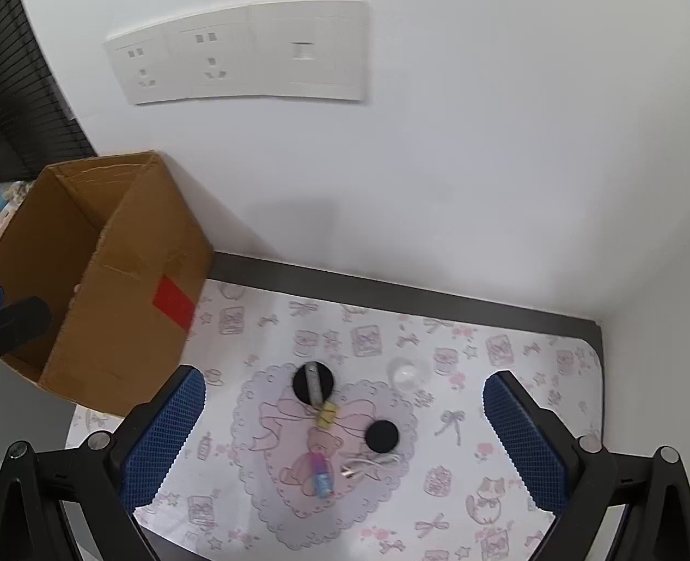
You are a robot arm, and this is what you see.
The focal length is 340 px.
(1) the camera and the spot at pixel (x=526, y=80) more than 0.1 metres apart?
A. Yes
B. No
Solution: A. Yes
